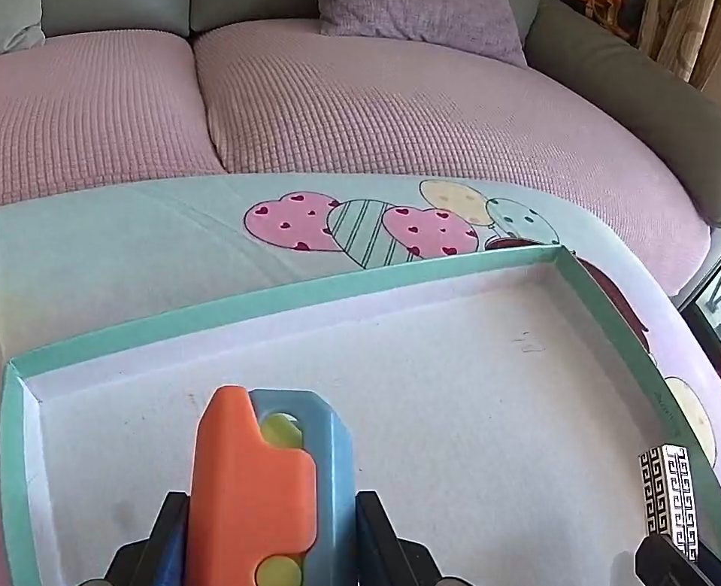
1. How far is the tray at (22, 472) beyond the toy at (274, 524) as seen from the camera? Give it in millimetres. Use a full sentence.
In this image, the tray at (22, 472) is behind the toy at (274, 524) by roughly 25 mm.
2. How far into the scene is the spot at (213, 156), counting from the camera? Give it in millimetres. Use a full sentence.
The spot at (213, 156) appears at a camera distance of 382 mm.
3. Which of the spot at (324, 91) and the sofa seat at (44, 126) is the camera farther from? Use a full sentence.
Comparing how far the spot at (324, 91) and the sofa seat at (44, 126) are from the camera, the farther is the spot at (324, 91).
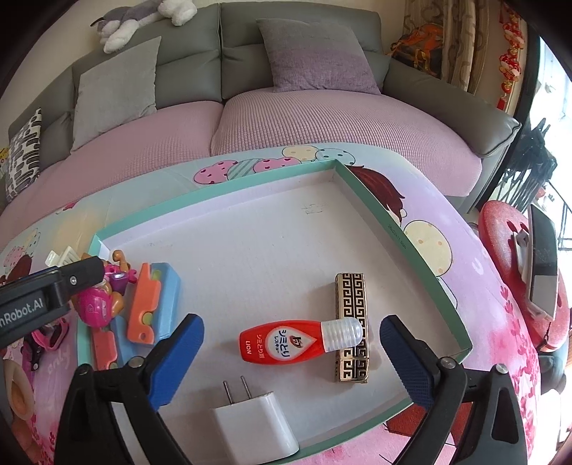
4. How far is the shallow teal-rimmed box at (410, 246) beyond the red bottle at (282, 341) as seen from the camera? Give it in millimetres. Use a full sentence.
In this image, the shallow teal-rimmed box at (410, 246) is behind the red bottle at (282, 341) by roughly 40 mm.
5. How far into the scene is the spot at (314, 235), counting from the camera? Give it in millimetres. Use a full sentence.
The spot at (314, 235) appears at a camera distance of 201 mm.
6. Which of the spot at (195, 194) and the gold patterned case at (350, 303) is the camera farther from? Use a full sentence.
Comparing how far the spot at (195, 194) and the gold patterned case at (350, 303) are from the camera, the farther is the spot at (195, 194).
